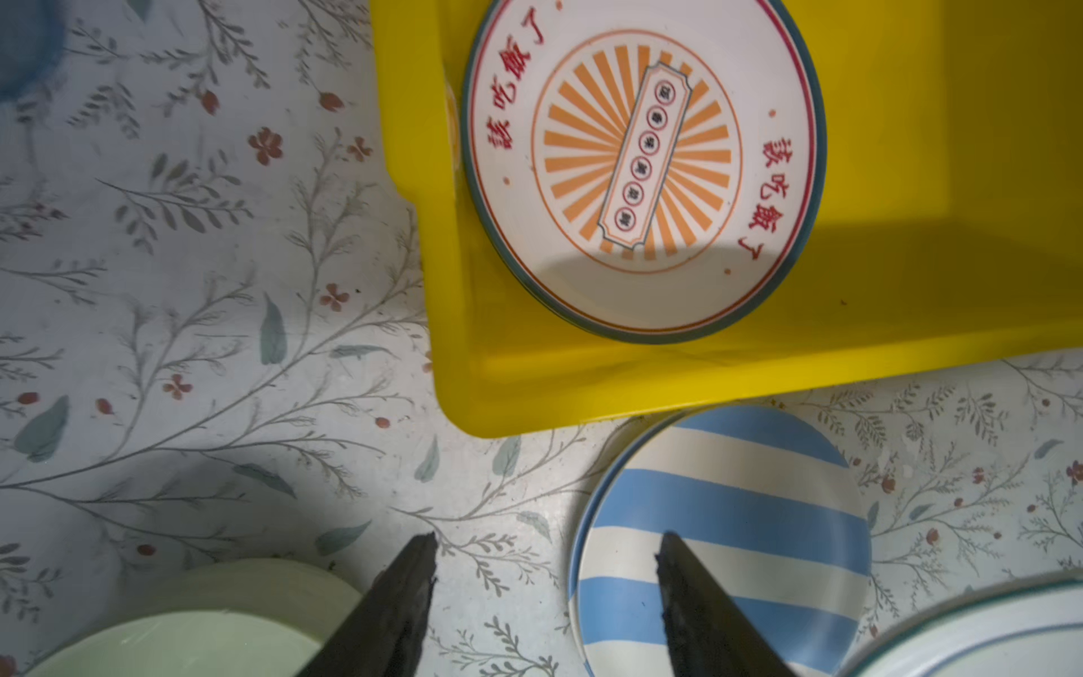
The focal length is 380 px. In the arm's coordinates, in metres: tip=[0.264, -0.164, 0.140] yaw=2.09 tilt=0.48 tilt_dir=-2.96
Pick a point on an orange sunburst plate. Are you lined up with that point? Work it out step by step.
Orange sunburst plate: pixel (642, 170)
Where the gripper would land: (499, 427)
Offset right in the image ≈ 0.078 m
Offset up in the image ≈ 0.137 m
Image right, in the arm's axes = (cos(yaw), sin(yaw)) = (cos(2.09), sin(2.09)) = (-0.496, 0.868)
Image up, in the arm's axes = (-sin(yaw), cos(yaw)) = (-0.868, -0.496)
Move = offset right · image right + offset up · image up = 0.078 · (-0.496, 0.868) + 0.137 · (-0.868, -0.496) = (-0.158, 0.000) m
New position = tip + move = (0.264, -0.164) + (-0.158, 0.000) = (0.106, -0.164) m
Length of the move = √((-0.158)² + 0.000²) = 0.158 m
Lined up (within 0.02 m)? 0.158 ≥ 0.02, so no
